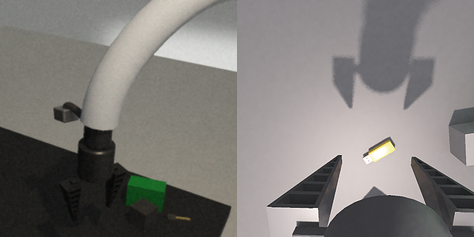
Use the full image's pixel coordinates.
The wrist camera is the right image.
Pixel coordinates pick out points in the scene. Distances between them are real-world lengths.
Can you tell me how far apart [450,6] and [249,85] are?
301 mm

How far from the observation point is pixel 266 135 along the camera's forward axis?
0.881 ft

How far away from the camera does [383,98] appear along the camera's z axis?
0.797ft

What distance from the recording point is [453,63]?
22.6 cm

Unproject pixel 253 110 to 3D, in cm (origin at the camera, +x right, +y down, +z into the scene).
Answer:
(-15.5, -1.2, 26.2)

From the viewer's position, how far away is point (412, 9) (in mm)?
216

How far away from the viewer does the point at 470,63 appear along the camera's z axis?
0.224m

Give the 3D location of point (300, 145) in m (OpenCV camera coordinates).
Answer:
(-0.086, 0.042, 0.268)

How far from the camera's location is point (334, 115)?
0.254 meters

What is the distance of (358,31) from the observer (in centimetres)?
22.7

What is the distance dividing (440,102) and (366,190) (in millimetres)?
182

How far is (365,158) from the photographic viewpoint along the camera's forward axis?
0.843ft

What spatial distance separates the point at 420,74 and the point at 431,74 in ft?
0.050

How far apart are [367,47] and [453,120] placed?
16.4 centimetres
